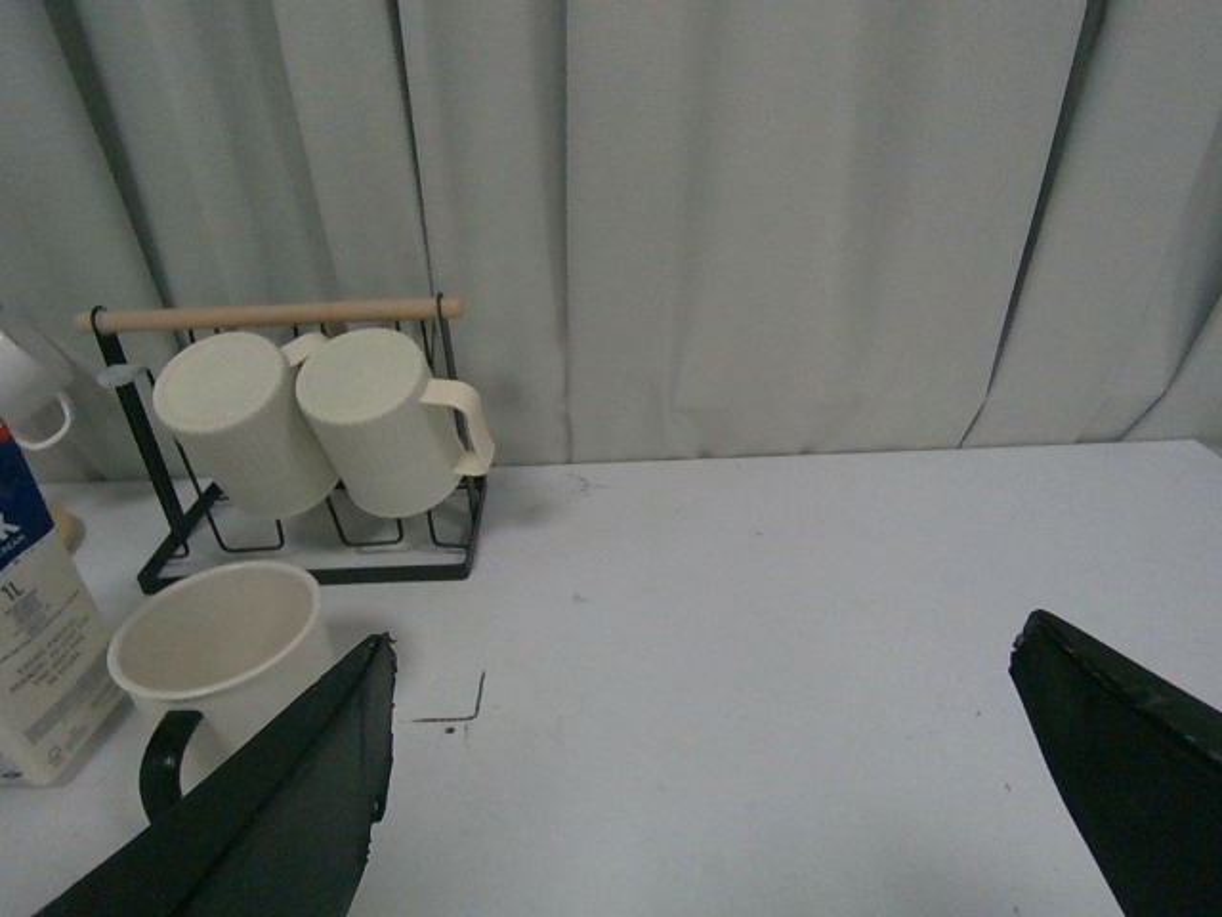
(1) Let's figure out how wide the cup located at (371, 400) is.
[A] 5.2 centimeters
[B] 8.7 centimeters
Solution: [B]
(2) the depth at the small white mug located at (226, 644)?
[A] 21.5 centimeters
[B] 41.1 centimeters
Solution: [B]
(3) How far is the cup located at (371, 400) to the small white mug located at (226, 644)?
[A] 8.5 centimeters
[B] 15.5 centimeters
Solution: [B]
